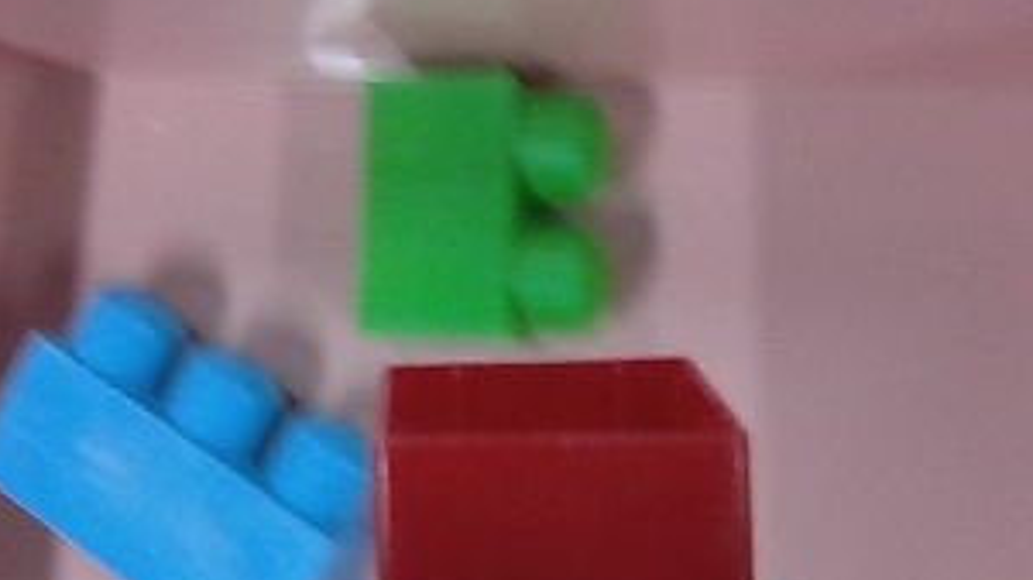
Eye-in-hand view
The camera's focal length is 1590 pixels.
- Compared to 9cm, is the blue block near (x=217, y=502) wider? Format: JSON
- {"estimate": false}
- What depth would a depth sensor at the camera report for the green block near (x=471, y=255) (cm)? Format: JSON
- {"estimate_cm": 37.9}
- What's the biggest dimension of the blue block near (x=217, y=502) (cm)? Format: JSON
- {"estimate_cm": 9.9}
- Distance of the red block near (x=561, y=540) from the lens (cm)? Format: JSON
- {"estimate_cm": 13.4}
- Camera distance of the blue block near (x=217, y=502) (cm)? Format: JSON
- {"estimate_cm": 38.7}
